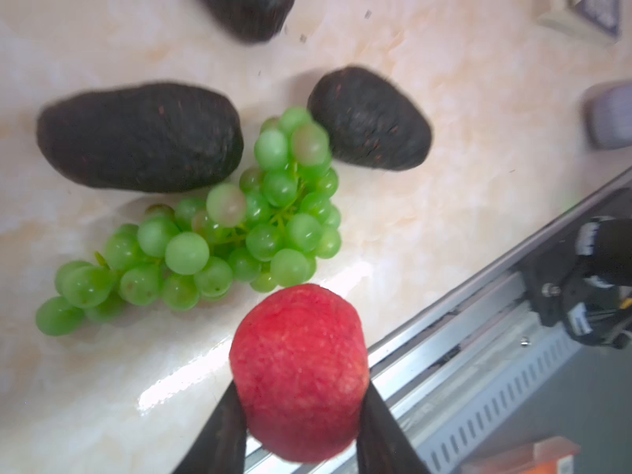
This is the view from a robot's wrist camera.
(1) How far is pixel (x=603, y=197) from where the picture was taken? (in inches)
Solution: Around 13 inches.
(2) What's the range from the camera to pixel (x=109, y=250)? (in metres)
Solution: Close to 0.12 metres.
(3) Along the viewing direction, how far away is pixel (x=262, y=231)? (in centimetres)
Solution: Pixel (x=262, y=231) sits about 13 centimetres away.
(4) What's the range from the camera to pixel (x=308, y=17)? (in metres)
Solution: Close to 0.19 metres.
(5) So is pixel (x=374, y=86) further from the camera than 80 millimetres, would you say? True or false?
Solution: True.
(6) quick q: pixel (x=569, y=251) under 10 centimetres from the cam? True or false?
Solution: False.
